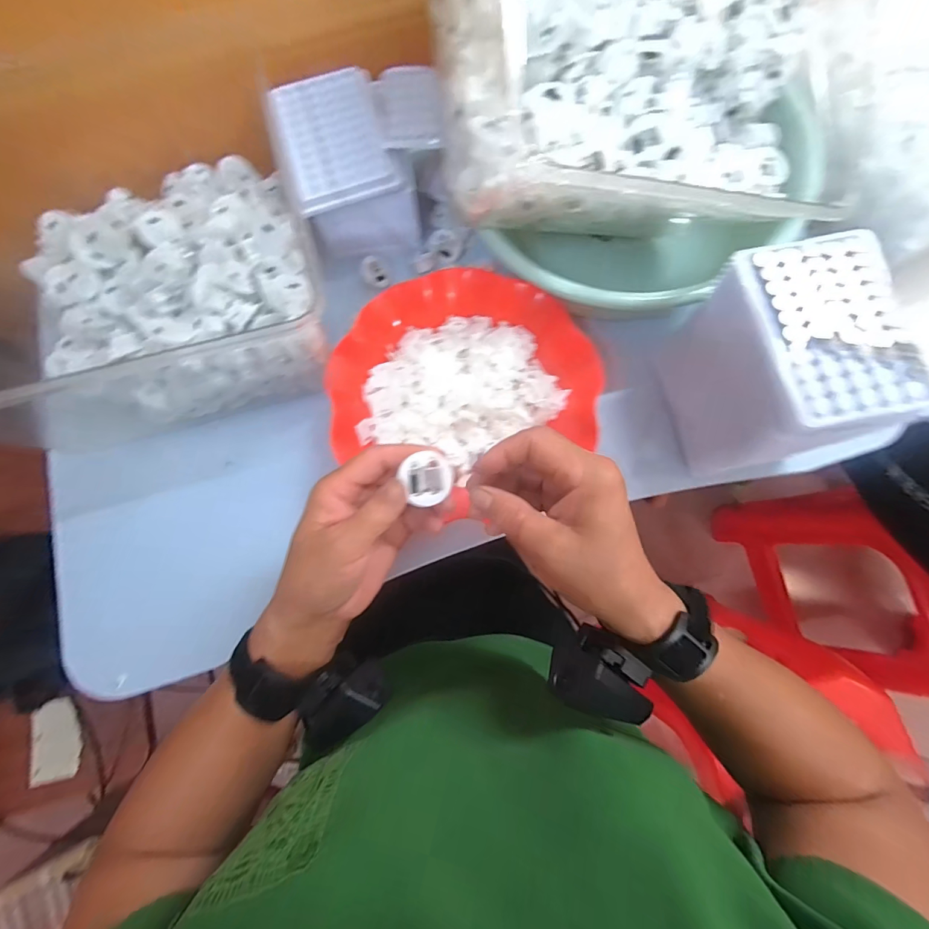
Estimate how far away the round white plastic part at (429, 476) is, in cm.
25.9
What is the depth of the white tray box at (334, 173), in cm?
41.7
